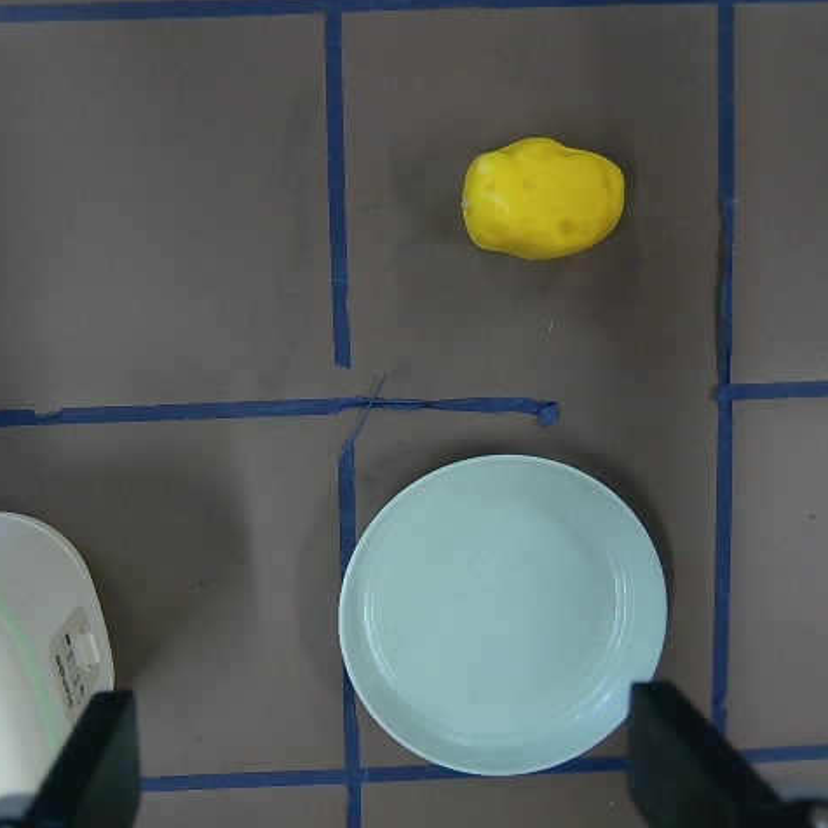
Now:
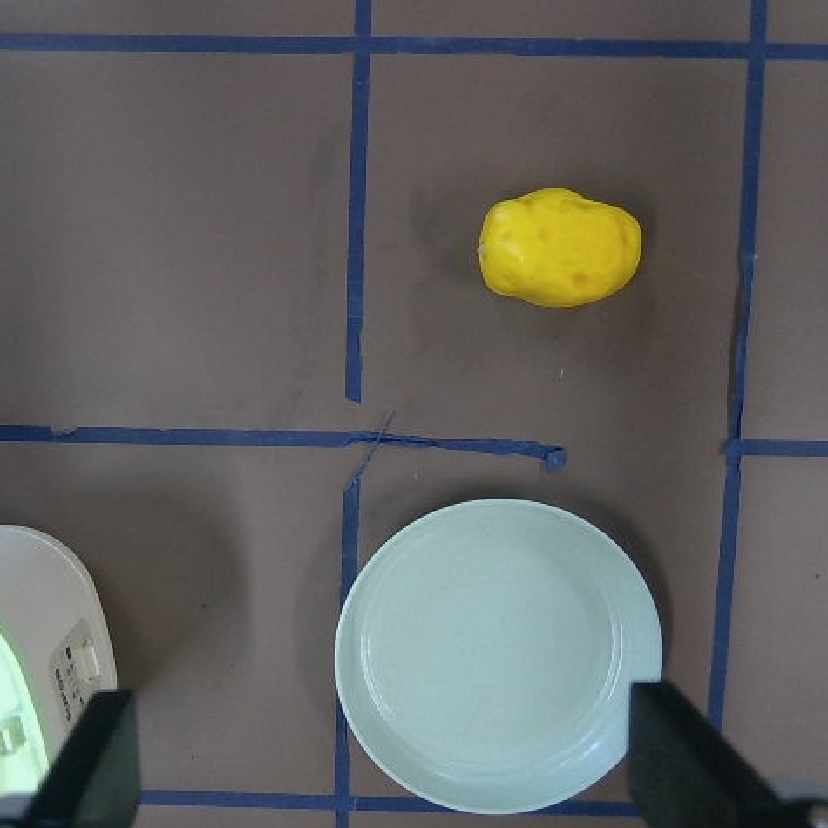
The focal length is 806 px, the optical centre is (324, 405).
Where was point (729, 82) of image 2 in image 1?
[700, 27]
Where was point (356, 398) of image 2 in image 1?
[345, 363]
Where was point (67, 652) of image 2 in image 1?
[66, 638]
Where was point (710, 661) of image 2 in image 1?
[712, 608]
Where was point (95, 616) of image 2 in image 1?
[90, 602]
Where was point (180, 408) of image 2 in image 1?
[166, 383]
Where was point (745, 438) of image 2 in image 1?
[735, 383]
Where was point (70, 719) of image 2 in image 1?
[72, 707]
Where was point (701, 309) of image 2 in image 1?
[685, 255]
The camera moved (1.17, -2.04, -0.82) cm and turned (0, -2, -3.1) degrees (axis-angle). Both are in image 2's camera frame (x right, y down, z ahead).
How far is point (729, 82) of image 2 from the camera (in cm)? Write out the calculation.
In image 1: (700, 27)
Lens distortion: small
Without the rotation = (700, 27) rotated by (0, 2, 3.1) degrees = (755, 42)
Shift in y = 42 - 82 = -40 px
Pixels from centre = 42 - 405 = -363 px
Depth = (focal length · move down - pixels from centre · move ahead) / shift = (806 · (-2.04) - (-363) · (-0.82)) / (-40) = (-1644.24 - 297.66) / (-40) = -1941.9 / (-40) = 48.5 cm
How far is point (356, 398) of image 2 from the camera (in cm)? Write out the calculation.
In image 1: (345, 363)
Lens distortion: small
Without the rotation = (345, 363) rotated by (0, 2, 3.1) degrees = (375, 365)
Shift in y = 365 - 398 = -33 px
Pixels from centre = 365 - 405 = -40 px
Depth = (focal length · move down - pixels from centre · move ahead) / shift = (806 · (-2.04) - (-40) · (-0.82)) / (-33) = (-1644.24 - 32.8) / (-33) = -1677.04 / (-33) = 50.8 cm
